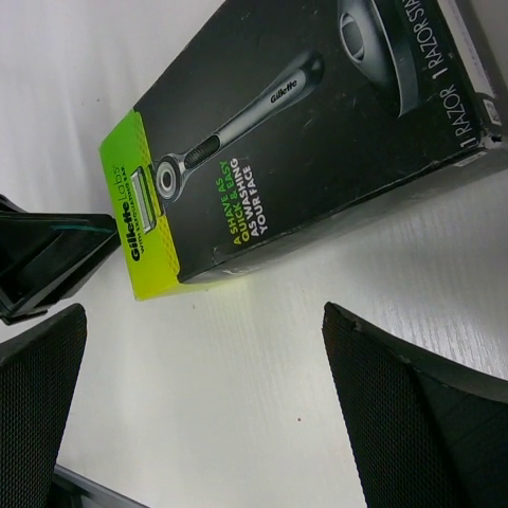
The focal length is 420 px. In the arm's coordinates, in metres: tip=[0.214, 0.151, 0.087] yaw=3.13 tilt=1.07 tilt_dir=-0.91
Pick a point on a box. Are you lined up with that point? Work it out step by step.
Box: pixel (307, 116)
Where the gripper would land if it went straight down: (323, 285)
Gap right in the picture ≈ 0.026 m (as if seen from straight overhead; perspective puts the point's pixel left of the landing spot)
Gap up in the picture ≈ 0.068 m
Picture right, in the arm's axes = (cos(yaw), sin(yaw)) = (cos(3.13), sin(3.13)) = (-1.000, 0.012)
Picture up, in the arm's axes = (-sin(yaw), cos(yaw)) = (-0.012, -1.000)
Move = gap right × picture right + gap up × picture up = 0.026 × (-1.000, 0.012) + 0.068 × (-0.012, -1.000) = (-0.027, -0.068) m
Goal = tip + move = (0.214, 0.151) + (-0.027, -0.068) = (0.187, 0.083) m
Length of the move = √((-0.027)² + (-0.068)²) = 0.073 m
Lined up (within 0.02 m)? 0.073 ≥ 0.02, so no
